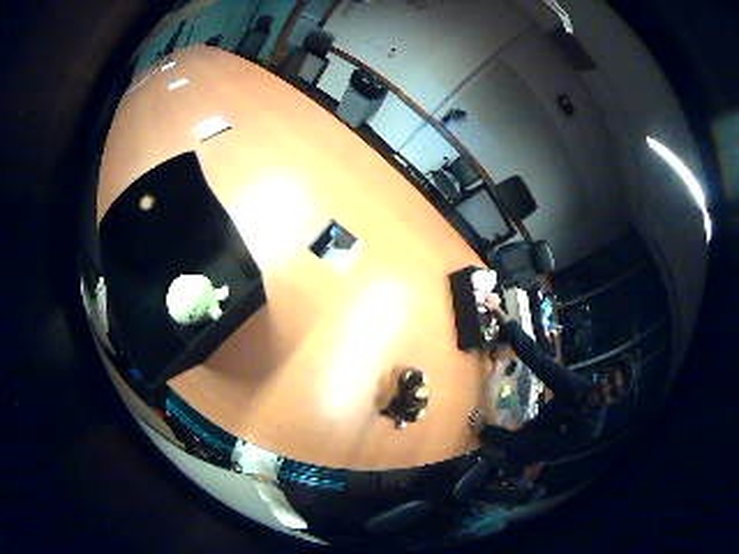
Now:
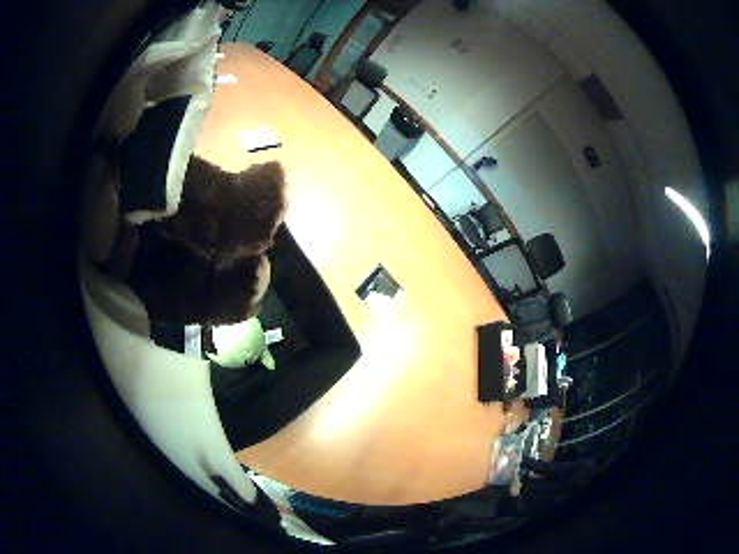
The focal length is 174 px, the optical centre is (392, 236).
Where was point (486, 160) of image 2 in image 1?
[454, 112]
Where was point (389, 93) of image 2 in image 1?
[346, 57]
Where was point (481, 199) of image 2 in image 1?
[453, 152]
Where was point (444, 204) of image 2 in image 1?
[417, 162]
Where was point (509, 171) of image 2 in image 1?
[478, 121]
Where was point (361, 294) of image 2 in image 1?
[317, 251]
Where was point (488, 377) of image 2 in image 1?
[467, 324]
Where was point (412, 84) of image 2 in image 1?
[371, 45]
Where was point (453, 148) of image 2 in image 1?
[420, 105]
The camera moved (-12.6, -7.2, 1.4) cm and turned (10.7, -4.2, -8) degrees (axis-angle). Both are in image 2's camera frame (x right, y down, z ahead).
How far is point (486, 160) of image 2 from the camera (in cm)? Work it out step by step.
Match in image 1: (454, 112)
Lens distortion: too large to triangulate
Estimated depth ~ 209.9 cm
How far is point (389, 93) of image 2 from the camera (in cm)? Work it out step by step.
Match in image 1: (346, 57)
Lens distortion: too large to triangulate
Estimated depth ~ 228.5 cm
